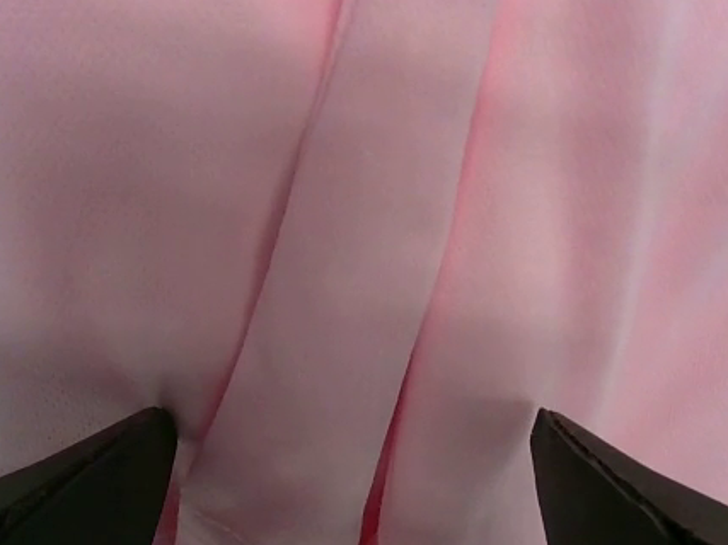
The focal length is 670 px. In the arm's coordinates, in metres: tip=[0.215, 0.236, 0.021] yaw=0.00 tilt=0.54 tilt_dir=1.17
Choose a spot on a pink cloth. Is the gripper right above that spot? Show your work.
Pink cloth: pixel (352, 200)
Where the gripper would land: (352, 428)
Error right in the picture ~ 0.000 m
Error up in the picture ~ 0.051 m
Picture right, in the arm's axes = (cos(yaw), sin(yaw)) = (cos(0.00), sin(0.00)) = (1.000, 0.000)
Picture up, in the arm's axes = (-sin(yaw), cos(yaw)) = (0.000, 1.000)
Move = error right * picture right + error up * picture up = 0.000 * (1.000, 0.000) + 0.051 * (0.000, 1.000) = (0.000, 0.051) m
Goal = tip + move = (0.215, 0.236) + (0.000, 0.051) = (0.215, 0.287) m
Length of the move = sqrt(0.000**2 + 0.051**2) = 0.051 m
Lined up (within 0.02 m)? 0.051 >= 0.02, so no
